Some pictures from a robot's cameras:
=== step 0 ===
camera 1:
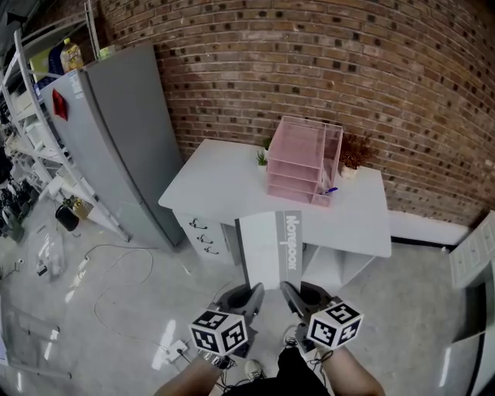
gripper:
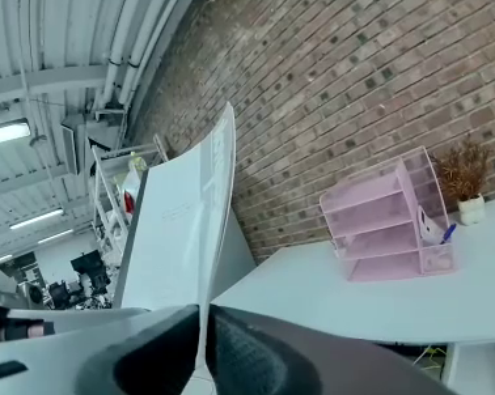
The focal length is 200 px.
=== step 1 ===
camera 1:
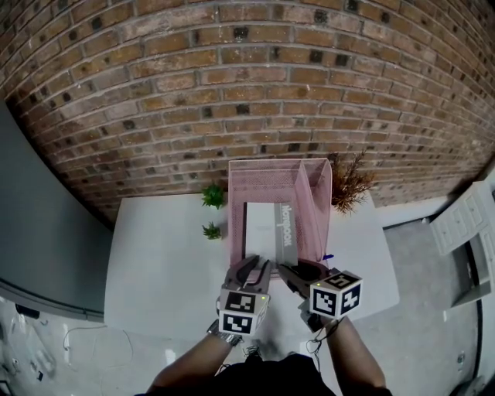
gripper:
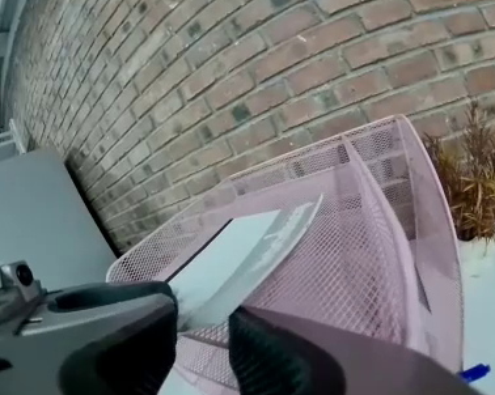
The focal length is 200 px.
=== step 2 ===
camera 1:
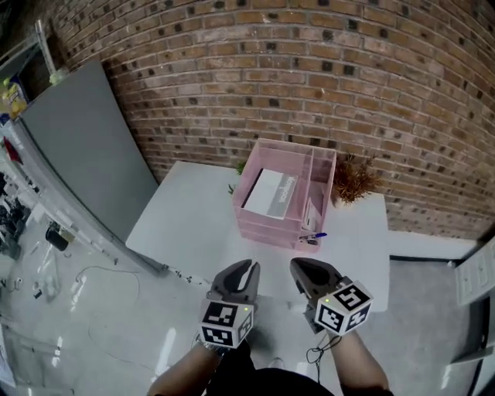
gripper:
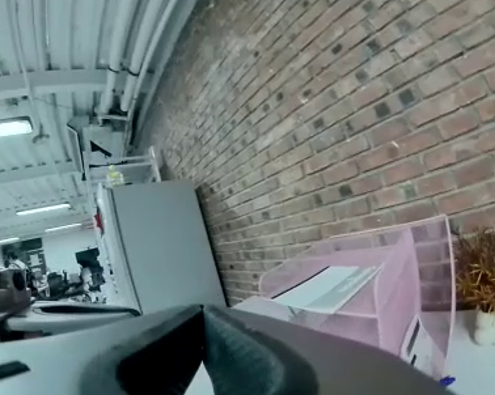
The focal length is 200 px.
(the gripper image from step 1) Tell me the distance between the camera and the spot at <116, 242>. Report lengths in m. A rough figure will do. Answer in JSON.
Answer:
{"result_m": 0.8}
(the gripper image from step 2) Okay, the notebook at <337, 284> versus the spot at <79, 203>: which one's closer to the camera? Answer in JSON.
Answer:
{"result": "notebook at <337, 284>"}
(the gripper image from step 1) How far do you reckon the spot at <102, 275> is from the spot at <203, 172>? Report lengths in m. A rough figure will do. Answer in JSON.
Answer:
{"result_m": 0.7}
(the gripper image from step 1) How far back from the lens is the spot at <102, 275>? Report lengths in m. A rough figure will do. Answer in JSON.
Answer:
{"result_m": 0.7}
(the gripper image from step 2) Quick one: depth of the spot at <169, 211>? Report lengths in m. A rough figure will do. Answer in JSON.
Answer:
{"result_m": 1.0}
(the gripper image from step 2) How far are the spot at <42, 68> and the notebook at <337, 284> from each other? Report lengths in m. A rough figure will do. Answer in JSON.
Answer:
{"result_m": 2.4}
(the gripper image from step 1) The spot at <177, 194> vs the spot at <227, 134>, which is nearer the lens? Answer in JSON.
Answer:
{"result": "spot at <227, 134>"}
